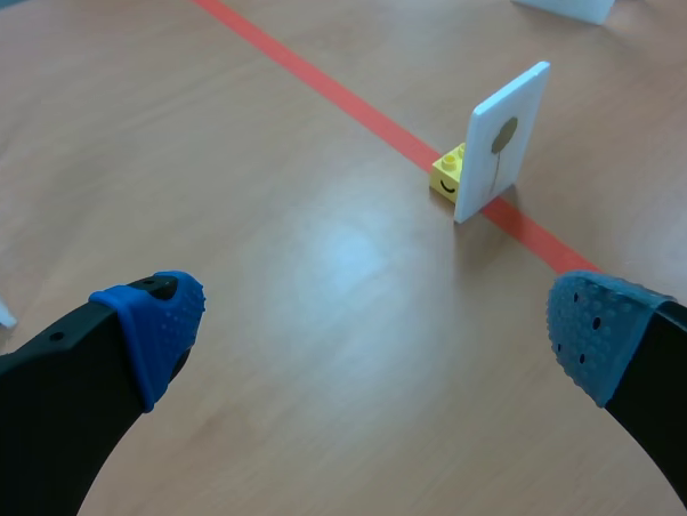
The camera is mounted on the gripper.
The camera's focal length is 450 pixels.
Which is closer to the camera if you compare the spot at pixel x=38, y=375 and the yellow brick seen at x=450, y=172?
It looks like the spot at pixel x=38, y=375 is nearer.
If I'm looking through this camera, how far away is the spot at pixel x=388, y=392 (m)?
Estimated at 0.226 metres.
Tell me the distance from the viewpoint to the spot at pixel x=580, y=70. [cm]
That's 37.0 centimetres.
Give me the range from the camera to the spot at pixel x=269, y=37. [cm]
The camera is 40.9 centimetres from the spot at pixel x=269, y=37.
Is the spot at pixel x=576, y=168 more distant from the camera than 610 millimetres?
no
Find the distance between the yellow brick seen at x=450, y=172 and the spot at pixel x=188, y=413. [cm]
20.6 centimetres
